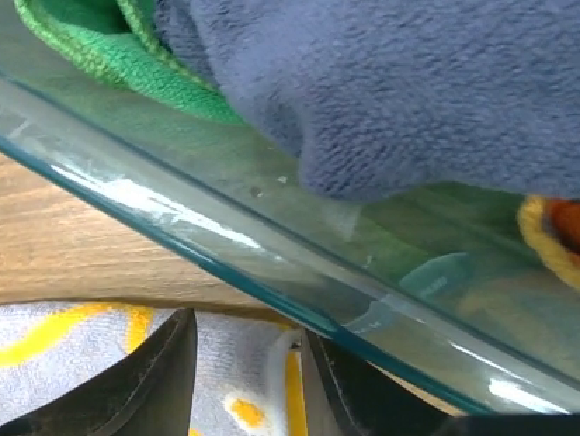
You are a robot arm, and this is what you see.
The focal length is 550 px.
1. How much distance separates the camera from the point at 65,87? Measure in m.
0.188
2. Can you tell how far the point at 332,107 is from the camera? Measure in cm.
9.1
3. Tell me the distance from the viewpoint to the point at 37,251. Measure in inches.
8.0
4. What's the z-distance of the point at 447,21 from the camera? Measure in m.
0.083
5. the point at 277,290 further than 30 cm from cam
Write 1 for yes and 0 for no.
0
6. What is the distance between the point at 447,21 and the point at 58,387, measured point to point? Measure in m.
0.181
